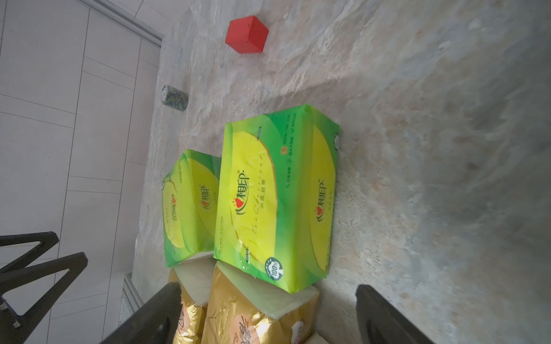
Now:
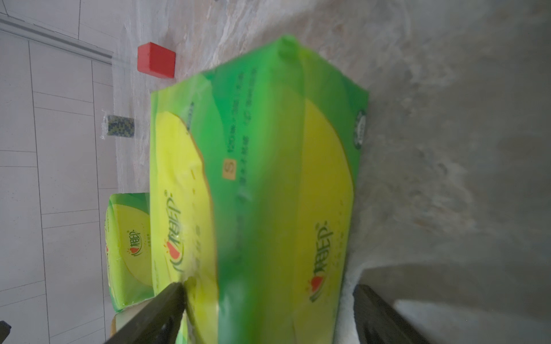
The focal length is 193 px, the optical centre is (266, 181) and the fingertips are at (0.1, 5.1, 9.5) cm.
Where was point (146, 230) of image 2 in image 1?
[213, 189]
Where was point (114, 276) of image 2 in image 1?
[187, 223]
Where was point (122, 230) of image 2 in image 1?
[196, 183]
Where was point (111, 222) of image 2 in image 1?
[185, 173]
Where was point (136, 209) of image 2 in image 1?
[207, 168]
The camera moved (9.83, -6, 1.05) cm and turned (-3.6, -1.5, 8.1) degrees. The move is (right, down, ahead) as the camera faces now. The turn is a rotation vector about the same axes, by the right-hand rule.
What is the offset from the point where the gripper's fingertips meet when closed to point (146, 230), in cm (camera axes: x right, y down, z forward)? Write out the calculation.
Same point in image 1: (213, 189)
Lens distortion: small
Corrected for the turn = (213, 189) rotated by (3.6, 1.5, -8.1) degrees = (219, 184)
Shift in x = 219 - 146 = 73 px
Pixels from centre = 219 - 266 = -47 px
Depth = (focal length * move right - pixels from centre * move ahead) / shift = (193 * 9.83 - (-47) * 1.05) / 73 = (1897.19 - (-49.35)) / 73 = 1946.54 / 73 = 26.7 cm
Right of the camera ~ -16.6 cm
Down from the camera ~ 6.3 cm
Offset = (right, down, depth) - fingertips = (-16.6, 6.3, 26.7) - (0.1, 5.1, 9.5) = (-16.7, 1.2, 17.2) cm
Between the fingers? no
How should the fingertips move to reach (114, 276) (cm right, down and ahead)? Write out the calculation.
Same point in image 1: (187, 223)
Lens distortion: small
Corrected for the turn = (187, 223) rotated by (3.6, 1.5, -8.1) degrees = (199, 220)
Shift in x = 199 - 114 = 85 px
Pixels from centre = 199 - 266 = -67 px
Depth = (focal length * move right - pixels from centre * move ahead) / shift = (193 * 9.83 - (-67) * 1.05) / 85 = (1897.19 - (-70.35)) / 85 = 1967.54 / 85 = 23.1 cm
Right of the camera ~ -18.3 cm
Down from the camera ~ 10.6 cm
Offset = (right, down, depth) - fingertips = (-18.3, 10.6, 23.1) - (0.1, 5.1, 9.5) = (-18.4, 5.5, 13.6) cm
Between the fingers? no
